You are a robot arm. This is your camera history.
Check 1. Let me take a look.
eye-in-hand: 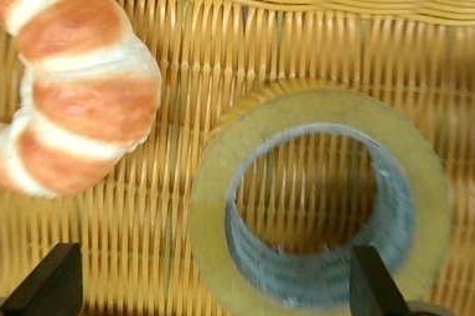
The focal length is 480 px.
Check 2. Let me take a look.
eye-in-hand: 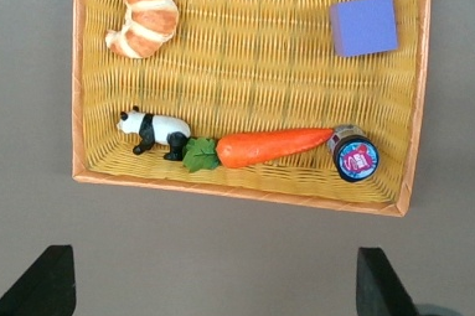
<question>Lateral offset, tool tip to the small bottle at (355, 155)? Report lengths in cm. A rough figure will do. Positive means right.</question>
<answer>13</answer>
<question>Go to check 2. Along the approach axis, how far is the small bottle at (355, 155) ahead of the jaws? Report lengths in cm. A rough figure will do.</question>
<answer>35</answer>
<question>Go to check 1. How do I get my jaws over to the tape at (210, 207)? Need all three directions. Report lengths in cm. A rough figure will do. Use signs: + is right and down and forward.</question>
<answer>(0, -1, 4)</answer>
